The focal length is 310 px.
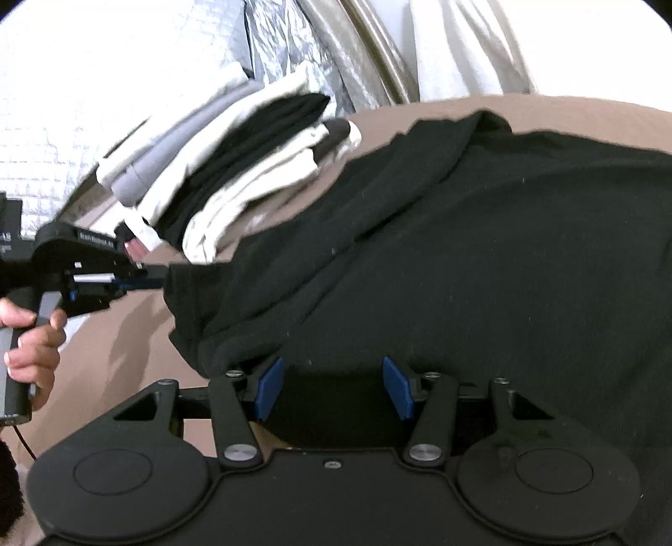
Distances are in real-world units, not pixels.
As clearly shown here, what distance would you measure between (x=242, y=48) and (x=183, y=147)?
0.782 meters

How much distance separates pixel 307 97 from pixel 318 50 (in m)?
0.771

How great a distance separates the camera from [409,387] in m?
0.094

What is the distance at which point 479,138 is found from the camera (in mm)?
289

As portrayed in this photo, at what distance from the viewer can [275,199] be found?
1.536ft

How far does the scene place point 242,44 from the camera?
31.51 inches

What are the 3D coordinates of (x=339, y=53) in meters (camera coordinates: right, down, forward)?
(0.030, -0.901, 0.929)

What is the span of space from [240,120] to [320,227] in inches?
10.19

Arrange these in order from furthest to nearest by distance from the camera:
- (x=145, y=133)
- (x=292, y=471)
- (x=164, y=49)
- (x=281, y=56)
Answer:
(x=281, y=56), (x=164, y=49), (x=145, y=133), (x=292, y=471)

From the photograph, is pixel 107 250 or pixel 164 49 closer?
pixel 107 250

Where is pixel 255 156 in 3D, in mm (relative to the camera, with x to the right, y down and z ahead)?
(-111, -198, 419)

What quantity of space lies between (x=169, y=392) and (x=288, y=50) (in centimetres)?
125.4

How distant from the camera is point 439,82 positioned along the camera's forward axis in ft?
2.431

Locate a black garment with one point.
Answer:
[483, 251]

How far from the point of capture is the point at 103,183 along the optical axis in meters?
0.335

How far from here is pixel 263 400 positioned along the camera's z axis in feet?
0.308

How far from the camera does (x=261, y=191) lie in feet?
1.421

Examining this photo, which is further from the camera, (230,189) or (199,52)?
(199,52)
